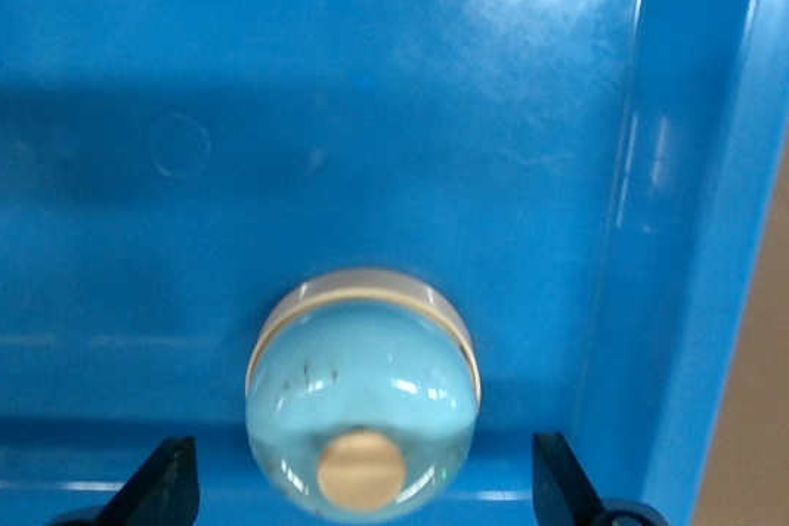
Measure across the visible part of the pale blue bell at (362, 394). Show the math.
Real size ≈ 6.3 cm
Endpoints: (362, 268), (362, 523)
Size in pixels = 523 − 268 = 255 px
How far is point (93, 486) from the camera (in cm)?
17.5
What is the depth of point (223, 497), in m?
0.173
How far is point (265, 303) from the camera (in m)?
0.160
